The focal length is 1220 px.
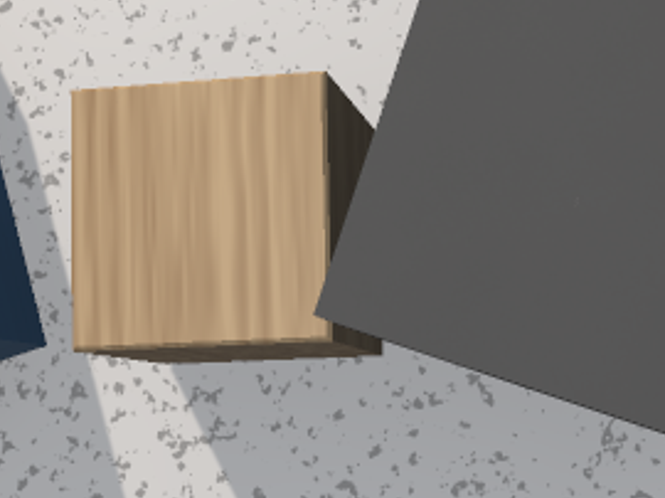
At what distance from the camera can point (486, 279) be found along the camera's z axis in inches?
7.34

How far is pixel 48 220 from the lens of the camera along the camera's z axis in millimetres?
276

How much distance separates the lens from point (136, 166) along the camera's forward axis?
0.221 m

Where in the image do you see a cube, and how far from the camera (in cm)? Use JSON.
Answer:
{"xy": [213, 218], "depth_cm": 21.7}

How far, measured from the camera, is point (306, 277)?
0.693 ft

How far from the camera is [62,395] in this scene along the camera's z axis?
269 mm
